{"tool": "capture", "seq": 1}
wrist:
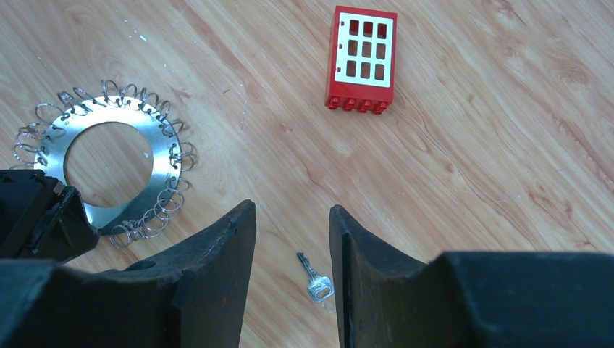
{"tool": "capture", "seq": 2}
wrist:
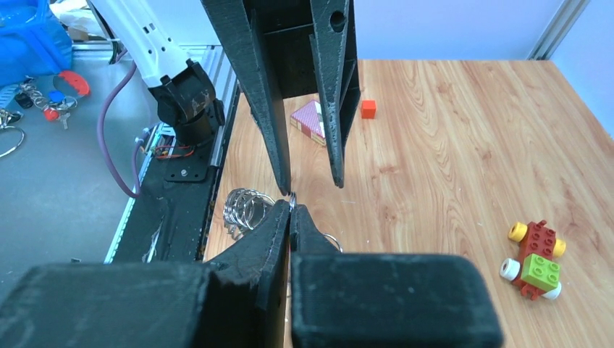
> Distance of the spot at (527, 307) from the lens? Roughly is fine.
40 centimetres
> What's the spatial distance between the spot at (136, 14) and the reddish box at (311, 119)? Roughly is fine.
31 centimetres
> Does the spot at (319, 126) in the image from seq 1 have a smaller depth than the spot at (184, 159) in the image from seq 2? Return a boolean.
True
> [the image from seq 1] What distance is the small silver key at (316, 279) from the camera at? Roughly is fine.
31 centimetres
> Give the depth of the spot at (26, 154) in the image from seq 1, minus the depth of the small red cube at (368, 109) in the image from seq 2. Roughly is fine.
-29 centimetres
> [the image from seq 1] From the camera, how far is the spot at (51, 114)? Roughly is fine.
31 centimetres
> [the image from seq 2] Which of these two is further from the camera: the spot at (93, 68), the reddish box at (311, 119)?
The spot at (93, 68)
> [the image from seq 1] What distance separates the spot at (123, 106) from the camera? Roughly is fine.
31 centimetres
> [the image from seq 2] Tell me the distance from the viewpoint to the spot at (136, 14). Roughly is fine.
40 centimetres
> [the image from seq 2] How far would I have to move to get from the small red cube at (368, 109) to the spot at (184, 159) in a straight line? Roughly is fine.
35 centimetres
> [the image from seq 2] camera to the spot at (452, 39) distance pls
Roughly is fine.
73 centimetres
